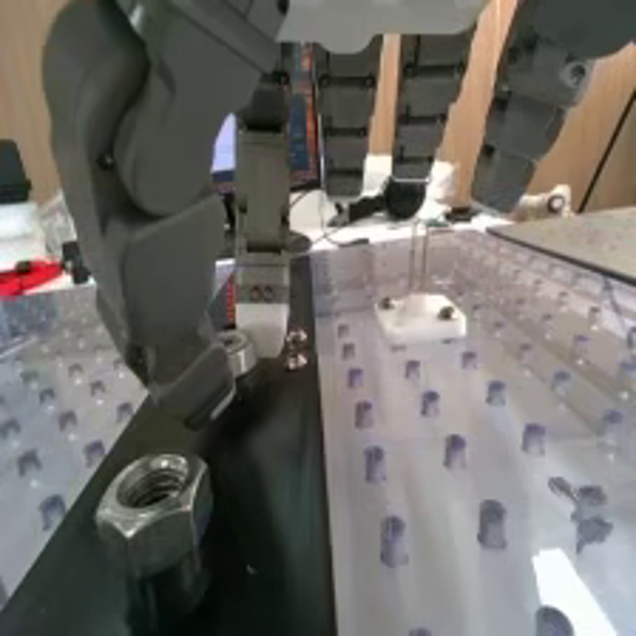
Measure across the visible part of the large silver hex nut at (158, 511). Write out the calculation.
Real size ≈ 1.9 cm
Opposite edges: (134, 463), (181, 557)
Size in the image = √((181 − 134)² + (557 − 463)²) = 105 px
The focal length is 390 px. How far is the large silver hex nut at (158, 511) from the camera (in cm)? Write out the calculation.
Distance = focal length × real size / size in the image = 390 × 1.9 / 105 = 7.1 cm
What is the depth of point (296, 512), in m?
0.09
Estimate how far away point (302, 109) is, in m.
0.97
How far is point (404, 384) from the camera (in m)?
0.15
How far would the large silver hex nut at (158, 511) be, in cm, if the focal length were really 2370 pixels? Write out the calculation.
Distance = focal length × real size / size in the image = 2370 × 1.9 / 105 = 42.9 cm
